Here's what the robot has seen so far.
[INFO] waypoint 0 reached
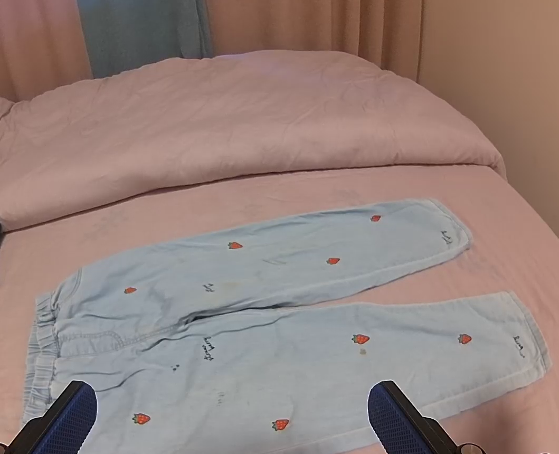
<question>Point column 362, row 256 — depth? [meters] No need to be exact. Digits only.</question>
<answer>0.56</answer>
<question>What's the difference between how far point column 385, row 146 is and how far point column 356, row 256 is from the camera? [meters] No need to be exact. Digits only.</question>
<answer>0.18</answer>
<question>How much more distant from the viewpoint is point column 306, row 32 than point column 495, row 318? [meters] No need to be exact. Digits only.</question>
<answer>0.85</answer>
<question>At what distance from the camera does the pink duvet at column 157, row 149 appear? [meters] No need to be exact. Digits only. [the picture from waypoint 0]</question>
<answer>0.66</answer>
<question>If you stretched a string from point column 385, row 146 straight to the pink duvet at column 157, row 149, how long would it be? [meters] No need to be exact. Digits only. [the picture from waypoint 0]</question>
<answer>0.51</answer>
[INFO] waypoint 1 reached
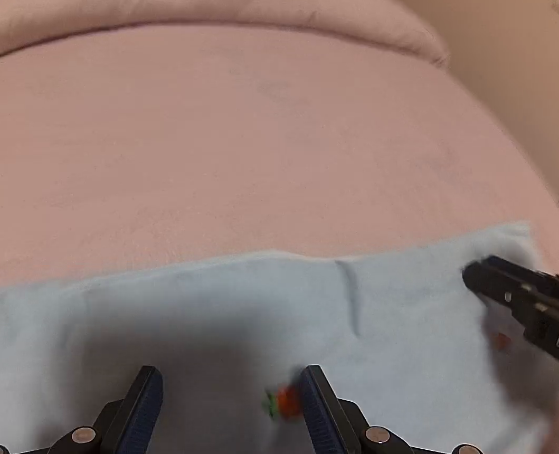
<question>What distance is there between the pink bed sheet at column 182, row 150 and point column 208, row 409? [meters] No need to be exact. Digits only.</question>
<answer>0.14</answer>
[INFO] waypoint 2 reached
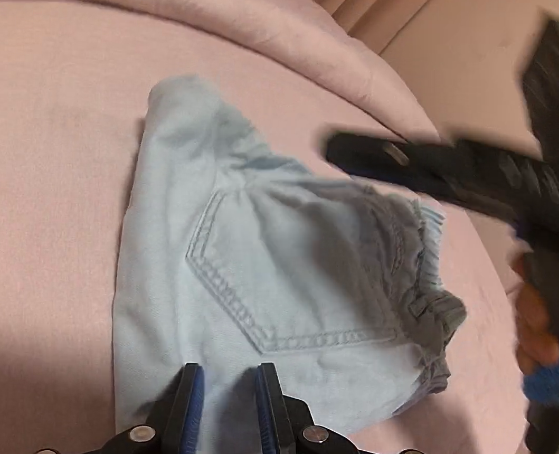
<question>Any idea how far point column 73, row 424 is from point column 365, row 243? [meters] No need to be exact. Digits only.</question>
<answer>0.18</answer>
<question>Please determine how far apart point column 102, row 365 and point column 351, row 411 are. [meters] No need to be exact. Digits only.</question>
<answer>0.12</answer>
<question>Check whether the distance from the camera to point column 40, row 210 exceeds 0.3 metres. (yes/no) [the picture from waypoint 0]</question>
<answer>Yes</answer>
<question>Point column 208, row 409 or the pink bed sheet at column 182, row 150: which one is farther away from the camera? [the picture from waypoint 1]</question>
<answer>pink bed sheet at column 182, row 150</answer>
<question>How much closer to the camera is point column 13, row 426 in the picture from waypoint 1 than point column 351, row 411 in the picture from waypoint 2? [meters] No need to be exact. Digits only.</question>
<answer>0.07</answer>
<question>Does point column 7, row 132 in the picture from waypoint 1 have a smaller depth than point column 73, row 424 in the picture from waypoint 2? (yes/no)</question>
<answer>No</answer>
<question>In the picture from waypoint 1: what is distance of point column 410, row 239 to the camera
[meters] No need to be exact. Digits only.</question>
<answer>0.19</answer>
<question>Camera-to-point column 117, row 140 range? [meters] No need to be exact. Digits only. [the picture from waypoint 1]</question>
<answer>0.17</answer>
